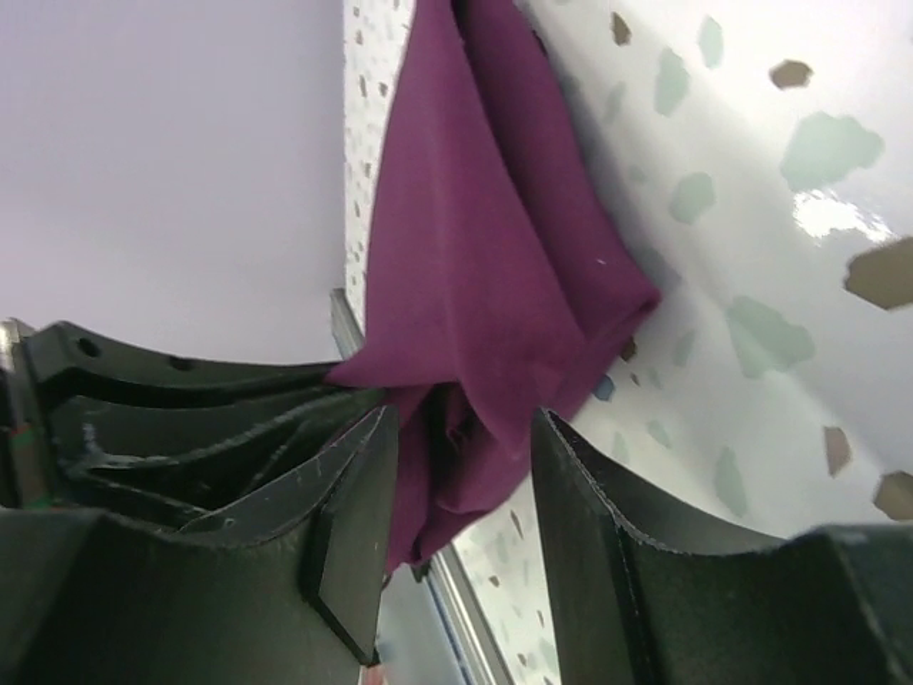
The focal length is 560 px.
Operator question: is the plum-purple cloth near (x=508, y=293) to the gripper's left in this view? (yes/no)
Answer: No
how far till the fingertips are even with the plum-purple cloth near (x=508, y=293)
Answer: About 4.0 centimetres
